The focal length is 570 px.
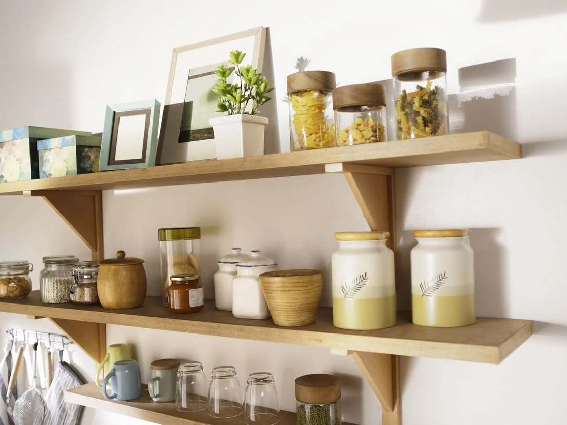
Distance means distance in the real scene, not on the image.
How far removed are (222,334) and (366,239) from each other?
0.40 meters

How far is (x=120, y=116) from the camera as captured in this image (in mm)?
1645

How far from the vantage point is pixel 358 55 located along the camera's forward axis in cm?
135

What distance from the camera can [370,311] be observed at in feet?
3.66

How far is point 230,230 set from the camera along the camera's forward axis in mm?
1576

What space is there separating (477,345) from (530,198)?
0.37m

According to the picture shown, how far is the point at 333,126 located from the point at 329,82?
98mm

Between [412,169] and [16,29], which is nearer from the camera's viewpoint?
[412,169]

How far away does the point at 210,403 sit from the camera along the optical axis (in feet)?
4.81

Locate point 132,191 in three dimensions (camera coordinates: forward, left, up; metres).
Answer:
(1.79, 0.48, 0.06)

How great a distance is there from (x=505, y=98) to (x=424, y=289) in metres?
0.43

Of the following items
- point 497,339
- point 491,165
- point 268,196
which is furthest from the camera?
point 268,196

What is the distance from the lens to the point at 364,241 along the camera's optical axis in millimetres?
1131

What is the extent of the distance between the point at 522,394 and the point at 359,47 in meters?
0.84

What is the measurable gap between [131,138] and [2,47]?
0.97 m

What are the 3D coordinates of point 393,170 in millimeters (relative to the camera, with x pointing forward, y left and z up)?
(1298, -252, 97)

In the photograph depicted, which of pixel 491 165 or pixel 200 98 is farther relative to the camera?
pixel 200 98

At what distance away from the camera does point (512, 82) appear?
117 centimetres

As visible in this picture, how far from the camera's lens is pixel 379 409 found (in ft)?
4.39

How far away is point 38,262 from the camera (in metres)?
2.05

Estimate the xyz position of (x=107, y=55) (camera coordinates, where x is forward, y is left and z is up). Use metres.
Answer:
(1.85, 0.57, 0.51)

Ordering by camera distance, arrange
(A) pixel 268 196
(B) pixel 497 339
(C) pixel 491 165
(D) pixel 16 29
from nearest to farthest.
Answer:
(B) pixel 497 339 < (C) pixel 491 165 < (A) pixel 268 196 < (D) pixel 16 29

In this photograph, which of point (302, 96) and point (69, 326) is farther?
point (69, 326)
